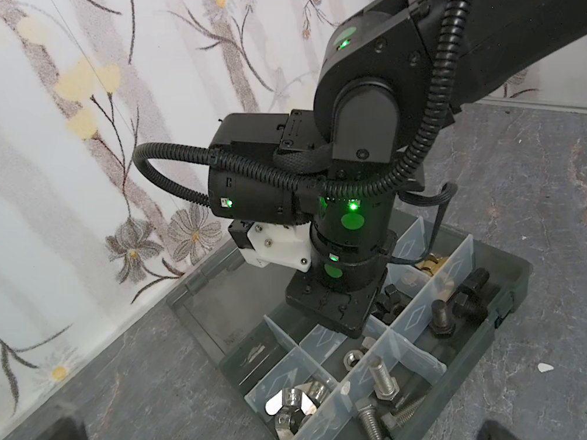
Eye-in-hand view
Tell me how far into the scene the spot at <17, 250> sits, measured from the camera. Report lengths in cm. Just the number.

52.6

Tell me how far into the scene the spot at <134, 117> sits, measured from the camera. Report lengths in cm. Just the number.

58.5

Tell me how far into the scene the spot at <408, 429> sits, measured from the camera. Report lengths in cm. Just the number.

34.7

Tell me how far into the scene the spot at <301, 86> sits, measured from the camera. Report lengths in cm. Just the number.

77.9

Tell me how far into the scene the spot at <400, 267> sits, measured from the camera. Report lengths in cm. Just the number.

46.3

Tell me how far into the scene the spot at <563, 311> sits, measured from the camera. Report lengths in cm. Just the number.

41.8

